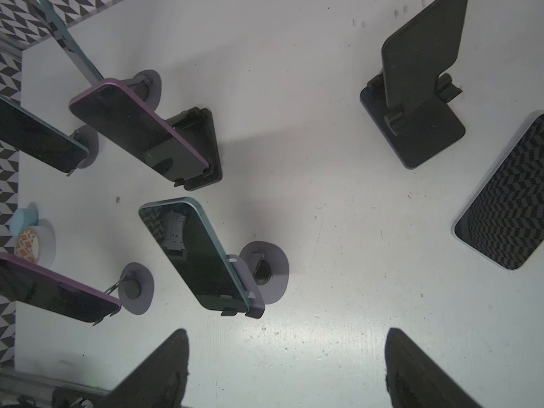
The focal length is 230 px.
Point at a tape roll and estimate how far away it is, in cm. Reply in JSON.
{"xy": [34, 242], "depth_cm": 47.7}
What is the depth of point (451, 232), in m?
0.262
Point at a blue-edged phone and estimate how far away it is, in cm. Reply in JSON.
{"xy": [175, 221], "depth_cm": 20.8}
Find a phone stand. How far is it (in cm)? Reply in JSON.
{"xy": [407, 96], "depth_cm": 22.4}
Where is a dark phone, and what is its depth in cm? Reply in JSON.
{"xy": [107, 105], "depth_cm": 22.7}
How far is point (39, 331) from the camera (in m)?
0.494
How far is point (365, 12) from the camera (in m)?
0.302
